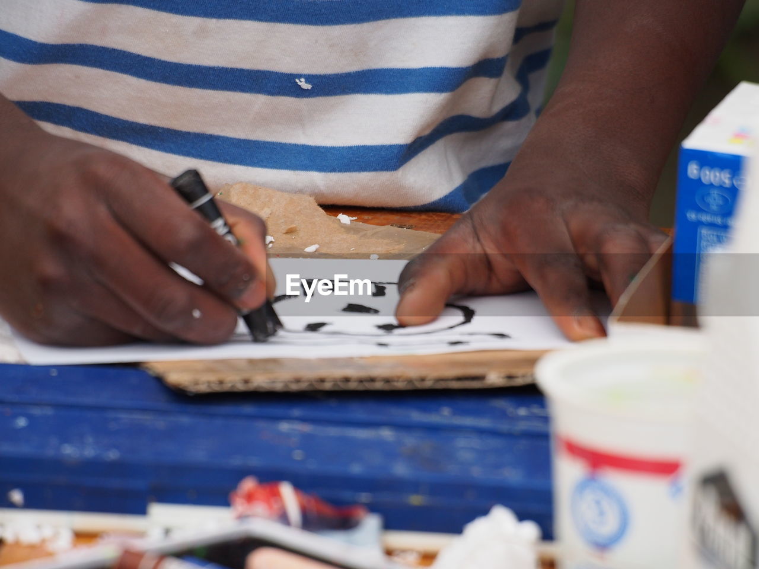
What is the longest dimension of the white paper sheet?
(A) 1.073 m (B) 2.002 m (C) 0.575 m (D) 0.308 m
(D) 0.308 m
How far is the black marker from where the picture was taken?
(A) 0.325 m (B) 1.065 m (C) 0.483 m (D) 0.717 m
(D) 0.717 m
